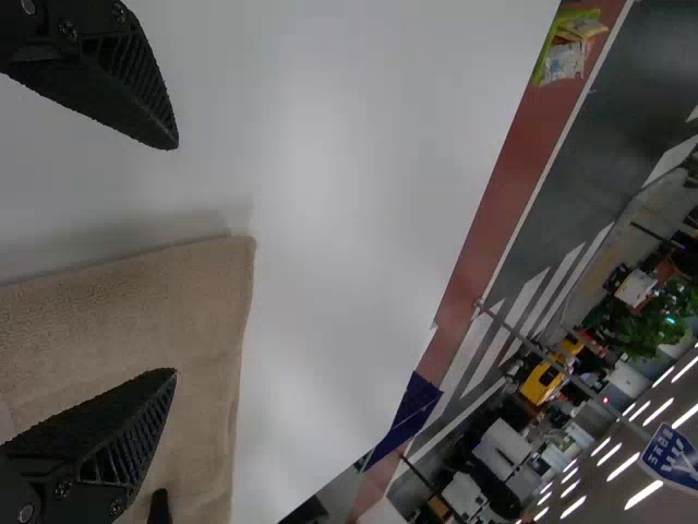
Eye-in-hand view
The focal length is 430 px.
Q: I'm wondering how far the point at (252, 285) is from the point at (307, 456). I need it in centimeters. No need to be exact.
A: 47 centimetres
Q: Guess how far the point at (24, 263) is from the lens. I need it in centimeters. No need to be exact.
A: 24 centimetres
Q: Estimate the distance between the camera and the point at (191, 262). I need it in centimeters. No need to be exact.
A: 30 centimetres
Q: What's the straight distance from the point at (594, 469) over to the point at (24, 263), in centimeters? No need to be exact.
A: 997 centimetres
